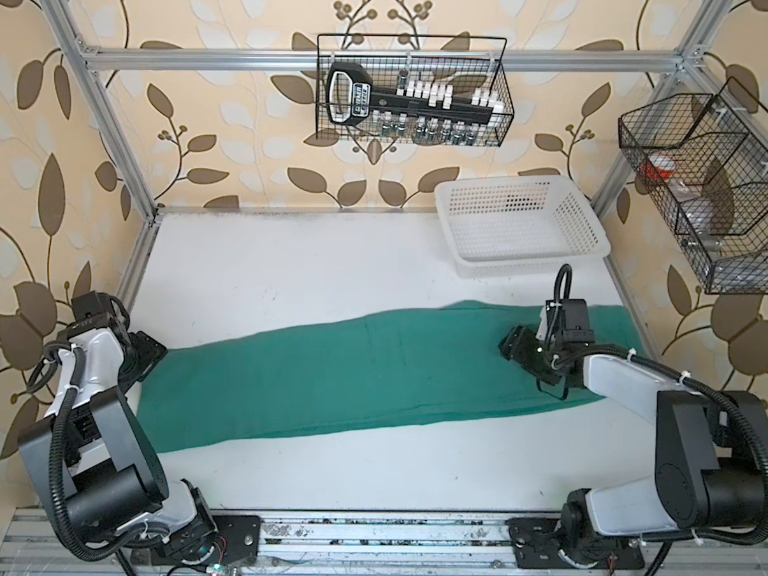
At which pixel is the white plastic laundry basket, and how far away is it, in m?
(492, 226), 1.195 m
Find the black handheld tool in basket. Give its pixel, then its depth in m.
(352, 95), 0.860 m
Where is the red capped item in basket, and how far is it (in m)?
(657, 165), 0.890 m
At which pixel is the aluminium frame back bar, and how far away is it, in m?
(98, 60), 0.928 m
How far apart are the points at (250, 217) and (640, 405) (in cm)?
93.7
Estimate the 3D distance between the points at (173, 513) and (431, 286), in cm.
70.5
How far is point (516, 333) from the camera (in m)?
0.881
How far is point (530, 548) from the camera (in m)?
0.747
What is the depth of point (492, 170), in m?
1.170
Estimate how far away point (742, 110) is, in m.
0.806
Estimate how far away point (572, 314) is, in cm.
74.9
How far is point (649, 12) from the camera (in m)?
0.877
